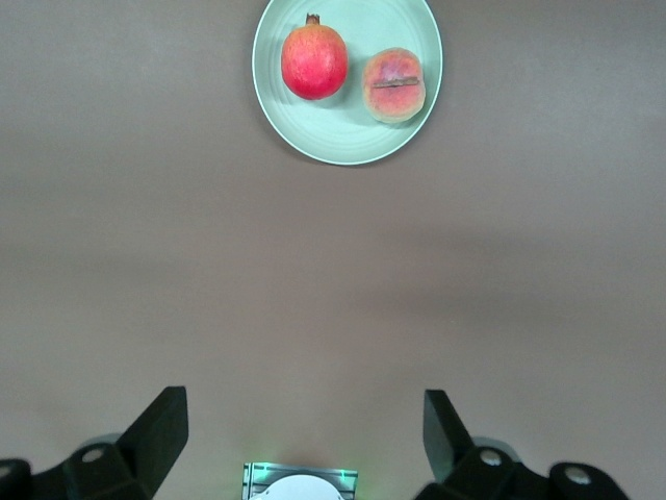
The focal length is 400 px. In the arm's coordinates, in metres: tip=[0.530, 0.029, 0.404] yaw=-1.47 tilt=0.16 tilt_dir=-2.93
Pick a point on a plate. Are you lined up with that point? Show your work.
Plate: at (334, 129)
Where the gripper would land: (319, 214)
Offset right in the image ≈ 0.021 m
Offset up in the image ≈ 0.110 m
Image right, in the arm's axes = (cos(yaw), sin(yaw)) = (cos(-1.47), sin(-1.47)) = (0.101, -0.995)
Image up, in the arm's axes = (-sin(yaw), cos(yaw)) = (0.995, 0.101)
Move = offset right × image right + offset up × image up = 0.021 × (0.101, -0.995) + 0.110 × (0.995, 0.101) = (0.112, -0.010) m
New position = tip + move = (0.530, 0.029) + (0.112, -0.010) = (0.642, 0.019) m
Distance to move = √(0.112² + (-0.010)²) = 0.112 m
Lined up (within 0.02 m)? 0.112 ≥ 0.02, so no
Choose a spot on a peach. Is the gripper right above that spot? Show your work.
Peach: at (393, 88)
Where the gripper would land: (319, 214)
Offset right in the image ≈ 0.085 m
Offset up in the image ≈ 0.153 m
Image right, in the arm's axes = (cos(yaw), sin(yaw)) = (cos(-1.47), sin(-1.47)) = (0.101, -0.995)
Image up, in the arm's axes = (-sin(yaw), cos(yaw)) = (0.995, 0.101)
Move = offset right × image right + offset up × image up = 0.085 × (0.101, -0.995) + 0.153 × (0.995, 0.101) = (0.161, -0.069) m
New position = tip + move = (0.530, 0.029) + (0.161, -0.069) = (0.691, -0.040) m
Distance to move = √(0.161² + (-0.069)²) = 0.175 m
Lined up (within 0.02 m)? 0.175 ≥ 0.02, so no
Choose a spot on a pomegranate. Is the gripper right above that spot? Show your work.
Pomegranate: at (315, 63)
Where the gripper would land: (319, 214)
Offset right in the image ≈ -0.001 m
Offset up in the image ≈ 0.179 m
Image right, in the arm's axes = (cos(yaw), sin(yaw)) = (cos(-1.47), sin(-1.47)) = (0.101, -0.995)
Image up, in the arm's axes = (-sin(yaw), cos(yaw)) = (0.995, 0.101)
Move = offset right × image right + offset up × image up = -0.001 × (0.101, -0.995) + 0.179 × (0.995, 0.101) = (0.178, 0.019) m
New position = tip + move = (0.530, 0.029) + (0.178, 0.019) = (0.708, 0.048) m
Distance to move = √(0.178² + 0.019²) = 0.179 m
Lined up (within 0.02 m)? 0.179 ≥ 0.02, so no
